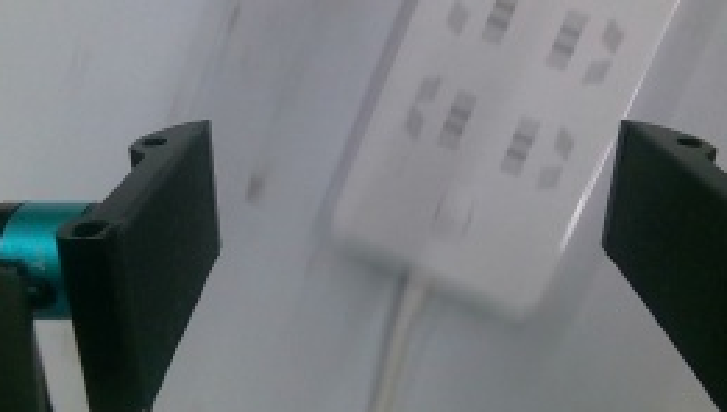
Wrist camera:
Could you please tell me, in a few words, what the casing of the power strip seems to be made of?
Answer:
White plastic
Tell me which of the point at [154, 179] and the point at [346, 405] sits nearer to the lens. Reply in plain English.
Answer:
The point at [154, 179] is closest.
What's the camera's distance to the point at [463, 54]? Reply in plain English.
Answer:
That's 218 millimeters.
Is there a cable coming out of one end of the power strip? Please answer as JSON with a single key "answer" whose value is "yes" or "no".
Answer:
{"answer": "yes"}
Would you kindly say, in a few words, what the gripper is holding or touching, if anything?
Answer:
Nothing, it appears empty
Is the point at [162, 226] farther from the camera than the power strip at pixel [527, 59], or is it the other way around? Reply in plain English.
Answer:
The power strip at pixel [527, 59] is further.
